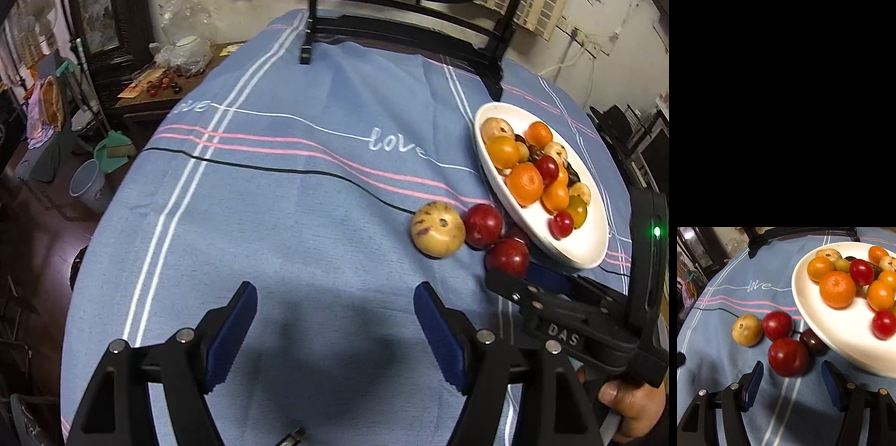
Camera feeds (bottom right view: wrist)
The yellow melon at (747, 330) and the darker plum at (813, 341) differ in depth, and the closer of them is the darker plum.
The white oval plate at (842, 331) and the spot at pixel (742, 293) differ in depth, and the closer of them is the white oval plate at (842, 331).
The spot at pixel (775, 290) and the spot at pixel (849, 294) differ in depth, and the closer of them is the spot at pixel (849, 294).
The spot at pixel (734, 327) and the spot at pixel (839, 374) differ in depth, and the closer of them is the spot at pixel (839, 374).
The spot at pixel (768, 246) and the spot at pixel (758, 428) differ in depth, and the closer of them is the spot at pixel (758, 428).
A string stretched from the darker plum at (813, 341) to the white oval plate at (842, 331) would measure 3.6 centimetres.
